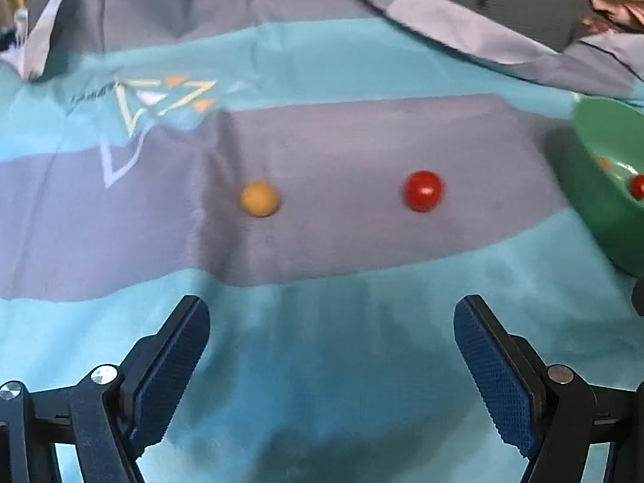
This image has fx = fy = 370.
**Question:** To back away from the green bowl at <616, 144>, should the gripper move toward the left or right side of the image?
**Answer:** left

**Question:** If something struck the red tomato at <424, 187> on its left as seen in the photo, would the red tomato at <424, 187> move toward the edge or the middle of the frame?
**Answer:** the edge

